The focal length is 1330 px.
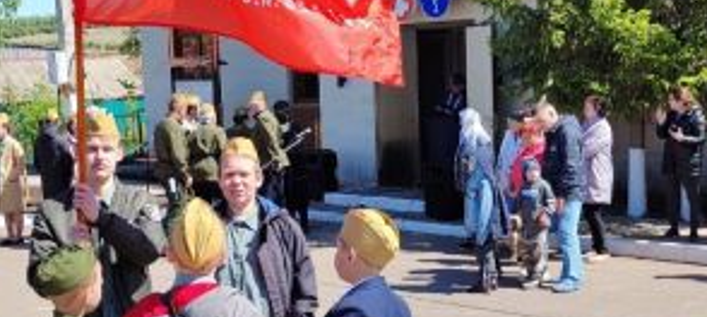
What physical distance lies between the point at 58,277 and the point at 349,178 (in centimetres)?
1665

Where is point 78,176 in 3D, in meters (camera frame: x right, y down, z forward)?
(-1.00, 0.07, 4.79)

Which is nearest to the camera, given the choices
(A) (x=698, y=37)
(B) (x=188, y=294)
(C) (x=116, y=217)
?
(B) (x=188, y=294)

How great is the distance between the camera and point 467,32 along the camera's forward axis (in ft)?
61.7

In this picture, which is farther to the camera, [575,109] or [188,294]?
[575,109]

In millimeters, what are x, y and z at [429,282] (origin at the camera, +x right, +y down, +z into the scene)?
(689, 1133, 12144)

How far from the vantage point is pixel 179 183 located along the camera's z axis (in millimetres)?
13558

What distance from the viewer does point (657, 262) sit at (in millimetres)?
13054

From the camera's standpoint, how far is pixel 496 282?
11712mm

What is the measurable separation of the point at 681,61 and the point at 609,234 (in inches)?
76.9

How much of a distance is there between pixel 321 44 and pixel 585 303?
6180 millimetres

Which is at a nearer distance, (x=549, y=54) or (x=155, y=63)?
(x=549, y=54)

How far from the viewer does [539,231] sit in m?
11.7

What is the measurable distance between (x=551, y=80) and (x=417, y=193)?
5106 millimetres

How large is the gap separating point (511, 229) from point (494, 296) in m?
0.85

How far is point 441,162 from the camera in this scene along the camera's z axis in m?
16.0

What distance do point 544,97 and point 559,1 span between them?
1.11m

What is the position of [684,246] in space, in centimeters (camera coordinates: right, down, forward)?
(323, 86, 1318)

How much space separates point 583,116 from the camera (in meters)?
14.3

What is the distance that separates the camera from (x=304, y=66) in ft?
17.2

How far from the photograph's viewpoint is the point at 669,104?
1394cm

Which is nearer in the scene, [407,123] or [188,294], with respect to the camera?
[188,294]

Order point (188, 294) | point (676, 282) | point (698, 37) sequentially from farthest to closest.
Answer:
point (698, 37) → point (676, 282) → point (188, 294)
